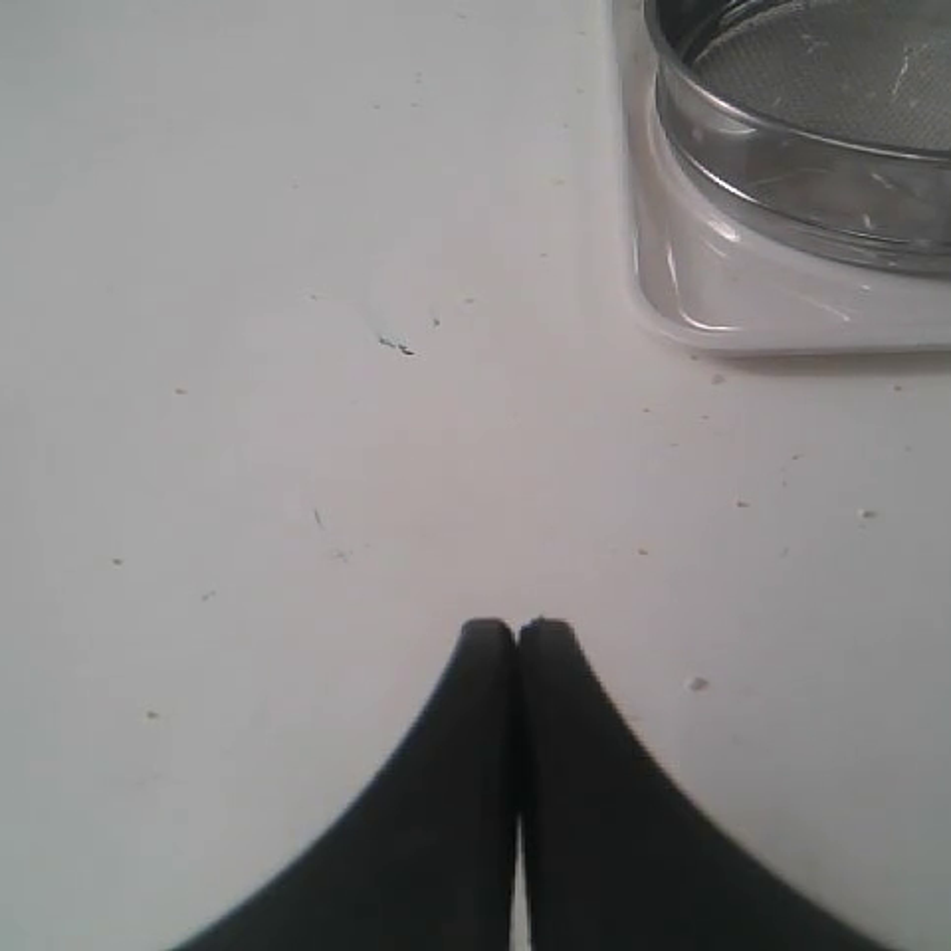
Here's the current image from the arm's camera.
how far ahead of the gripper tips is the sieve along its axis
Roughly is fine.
19 centimeters.
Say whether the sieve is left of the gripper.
No.
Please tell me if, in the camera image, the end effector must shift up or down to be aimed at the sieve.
Up.
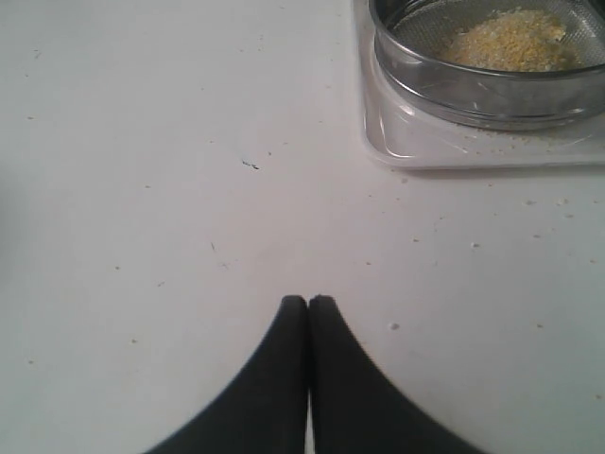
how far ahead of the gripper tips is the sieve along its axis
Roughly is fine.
34 centimeters.
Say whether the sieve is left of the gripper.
No.
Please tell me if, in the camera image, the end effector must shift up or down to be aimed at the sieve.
Up.
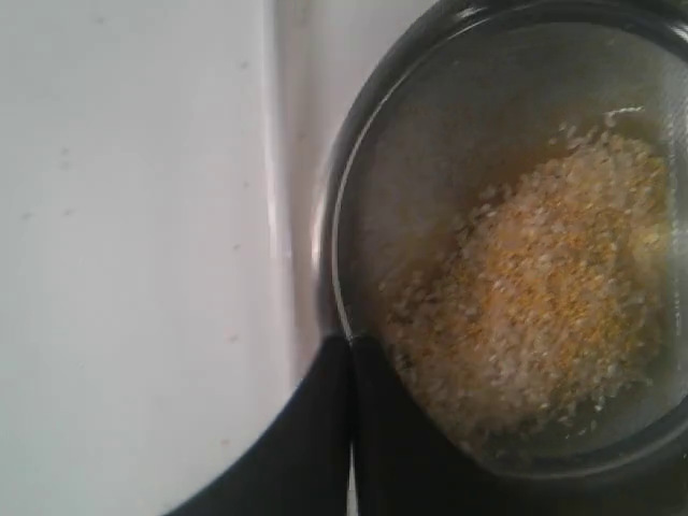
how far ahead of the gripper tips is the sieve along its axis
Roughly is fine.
13 centimeters.
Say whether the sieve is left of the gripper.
No.
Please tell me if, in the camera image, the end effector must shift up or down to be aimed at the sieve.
Up.
